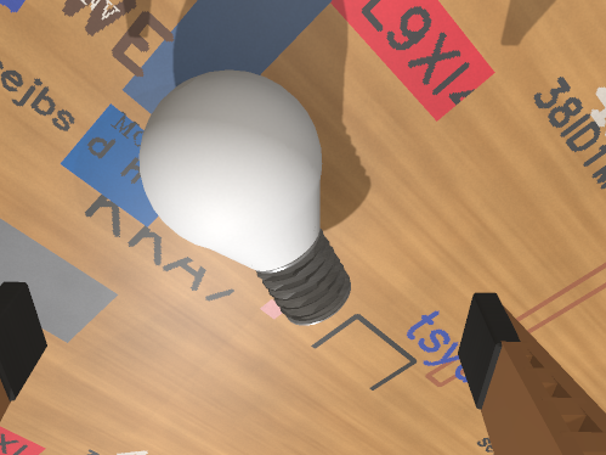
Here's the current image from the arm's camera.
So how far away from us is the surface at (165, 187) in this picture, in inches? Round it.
Approximately 5 in
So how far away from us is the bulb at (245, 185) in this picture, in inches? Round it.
Approximately 5 in
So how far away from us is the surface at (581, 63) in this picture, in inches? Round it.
Approximately 6 in
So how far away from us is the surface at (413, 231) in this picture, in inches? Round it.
Approximately 7 in
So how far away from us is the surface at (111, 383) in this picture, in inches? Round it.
Approximately 9 in
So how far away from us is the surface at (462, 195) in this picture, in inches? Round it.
Approximately 7 in
